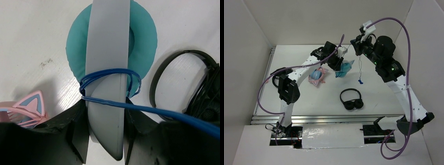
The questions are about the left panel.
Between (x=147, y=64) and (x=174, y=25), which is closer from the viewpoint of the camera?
(x=147, y=64)

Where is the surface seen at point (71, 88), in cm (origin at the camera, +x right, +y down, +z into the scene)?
(-7.7, 1.2, 30.9)

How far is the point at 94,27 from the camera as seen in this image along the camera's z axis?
4.31 inches

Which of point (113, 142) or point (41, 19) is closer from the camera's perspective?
point (113, 142)

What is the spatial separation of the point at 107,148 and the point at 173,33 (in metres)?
0.290

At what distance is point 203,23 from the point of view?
1.045ft

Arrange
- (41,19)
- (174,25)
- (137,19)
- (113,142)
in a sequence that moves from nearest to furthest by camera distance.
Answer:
(113,142) < (137,19) < (41,19) < (174,25)

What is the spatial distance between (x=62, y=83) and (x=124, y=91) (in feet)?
0.741

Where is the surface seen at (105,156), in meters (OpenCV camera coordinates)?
(-0.010, 0.162, 0.338)

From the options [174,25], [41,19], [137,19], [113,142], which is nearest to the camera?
[113,142]

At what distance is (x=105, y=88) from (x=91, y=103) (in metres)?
0.014

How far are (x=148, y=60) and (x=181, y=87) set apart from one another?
23.3 centimetres

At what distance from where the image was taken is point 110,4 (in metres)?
0.114

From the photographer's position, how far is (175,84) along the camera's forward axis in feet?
1.085

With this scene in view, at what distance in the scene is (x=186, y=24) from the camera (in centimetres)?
31.5

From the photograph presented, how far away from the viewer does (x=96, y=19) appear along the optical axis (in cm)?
11.1

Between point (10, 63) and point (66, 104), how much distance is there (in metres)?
0.131

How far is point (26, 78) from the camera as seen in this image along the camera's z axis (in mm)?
297

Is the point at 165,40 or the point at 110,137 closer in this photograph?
the point at 110,137

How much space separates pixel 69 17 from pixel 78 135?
0.261m

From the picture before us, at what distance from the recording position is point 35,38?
11.34 inches

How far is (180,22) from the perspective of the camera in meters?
0.313

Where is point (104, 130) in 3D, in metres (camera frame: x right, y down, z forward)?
(-0.004, 0.032, 0.104)
